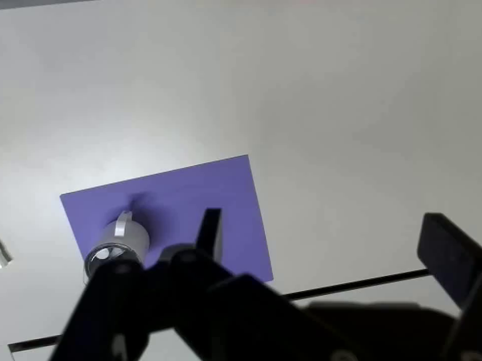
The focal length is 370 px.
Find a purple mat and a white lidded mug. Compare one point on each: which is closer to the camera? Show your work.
Purple mat: at (192, 190), depth ≈ 64.5 cm
White lidded mug: at (131, 237), depth ≈ 58.1 cm
Compare the depths: 58.1 < 64.5
Closer to the camera: white lidded mug
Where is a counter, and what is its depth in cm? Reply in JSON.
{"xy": [332, 126], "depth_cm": 64.6}
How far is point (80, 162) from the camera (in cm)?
60.4
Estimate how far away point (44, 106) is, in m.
0.57
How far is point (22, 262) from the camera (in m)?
0.64
